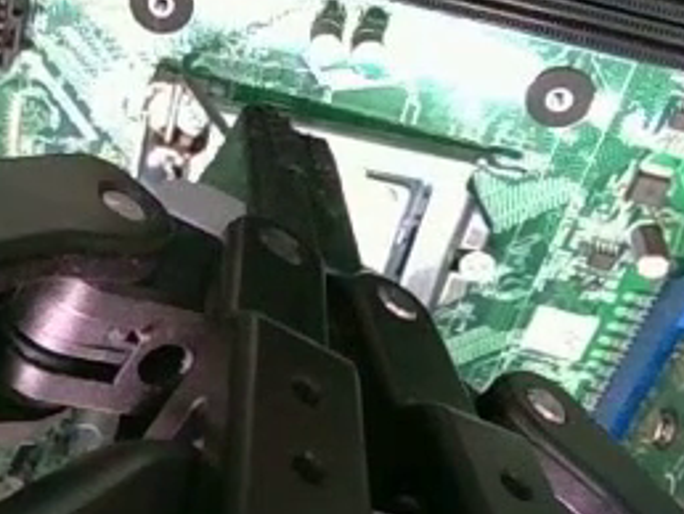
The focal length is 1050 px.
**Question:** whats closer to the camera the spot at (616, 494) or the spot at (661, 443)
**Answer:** the spot at (616, 494)

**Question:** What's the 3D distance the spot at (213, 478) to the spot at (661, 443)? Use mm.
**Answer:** 145 mm

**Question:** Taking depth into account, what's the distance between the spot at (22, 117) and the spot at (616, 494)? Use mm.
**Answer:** 141 mm

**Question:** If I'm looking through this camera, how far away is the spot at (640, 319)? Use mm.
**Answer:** 227 mm

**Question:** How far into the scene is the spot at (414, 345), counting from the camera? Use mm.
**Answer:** 125 mm

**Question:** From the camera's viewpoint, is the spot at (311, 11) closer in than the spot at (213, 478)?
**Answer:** no

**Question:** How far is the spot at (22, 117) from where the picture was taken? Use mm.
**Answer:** 206 mm

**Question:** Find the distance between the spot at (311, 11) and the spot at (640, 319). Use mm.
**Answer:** 95 mm

